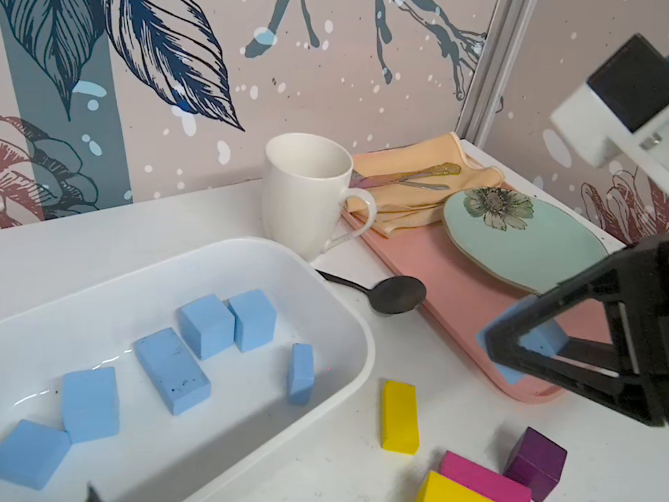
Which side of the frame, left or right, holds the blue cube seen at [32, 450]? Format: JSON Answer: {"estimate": "left"}
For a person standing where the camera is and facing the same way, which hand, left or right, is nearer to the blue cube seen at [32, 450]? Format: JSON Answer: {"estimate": "left"}
